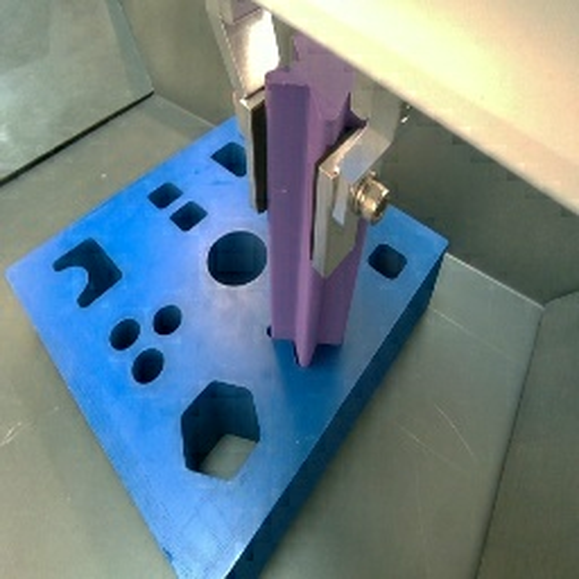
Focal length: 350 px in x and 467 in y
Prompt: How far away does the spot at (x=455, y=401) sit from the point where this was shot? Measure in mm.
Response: Around 246 mm.

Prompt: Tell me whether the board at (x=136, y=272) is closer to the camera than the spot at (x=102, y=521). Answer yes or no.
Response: No.

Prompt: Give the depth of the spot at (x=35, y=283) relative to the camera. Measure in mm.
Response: Around 244 mm.

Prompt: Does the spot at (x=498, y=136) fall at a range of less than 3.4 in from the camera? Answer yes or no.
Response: Yes.

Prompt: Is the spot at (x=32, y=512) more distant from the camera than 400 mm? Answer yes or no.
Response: No.

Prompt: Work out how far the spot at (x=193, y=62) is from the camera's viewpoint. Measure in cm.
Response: Around 43.9 cm.

